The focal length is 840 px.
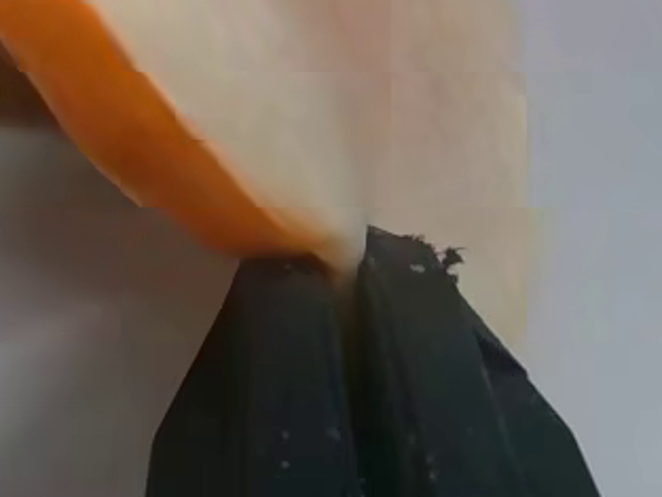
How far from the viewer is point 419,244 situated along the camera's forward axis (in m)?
0.09

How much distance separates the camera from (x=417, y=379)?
6.9cm

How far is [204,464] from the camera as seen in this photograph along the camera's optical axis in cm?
6.5

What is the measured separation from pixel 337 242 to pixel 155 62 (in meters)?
0.03

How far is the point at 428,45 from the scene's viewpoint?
0.13 metres

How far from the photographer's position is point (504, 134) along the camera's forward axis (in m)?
0.15

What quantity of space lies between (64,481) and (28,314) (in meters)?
0.02

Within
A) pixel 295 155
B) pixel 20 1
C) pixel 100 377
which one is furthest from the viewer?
pixel 100 377

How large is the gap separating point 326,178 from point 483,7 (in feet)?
0.24

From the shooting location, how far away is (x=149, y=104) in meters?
0.07

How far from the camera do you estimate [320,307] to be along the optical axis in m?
0.07

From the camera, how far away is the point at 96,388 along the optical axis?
108mm

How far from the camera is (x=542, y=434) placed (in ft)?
0.23

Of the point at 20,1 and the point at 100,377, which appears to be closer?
the point at 20,1

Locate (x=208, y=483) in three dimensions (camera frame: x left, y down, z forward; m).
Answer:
(0.009, 0.018, 0.063)

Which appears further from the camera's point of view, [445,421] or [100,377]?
[100,377]

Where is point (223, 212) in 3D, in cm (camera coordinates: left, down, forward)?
(1.0, -0.3, 7.7)

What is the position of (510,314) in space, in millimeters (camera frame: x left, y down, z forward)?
(-30, 11, 147)

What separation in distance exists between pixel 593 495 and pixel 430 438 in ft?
0.04

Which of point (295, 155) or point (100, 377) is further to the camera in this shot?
point (100, 377)

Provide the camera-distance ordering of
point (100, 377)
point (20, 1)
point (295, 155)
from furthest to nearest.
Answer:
point (100, 377)
point (295, 155)
point (20, 1)
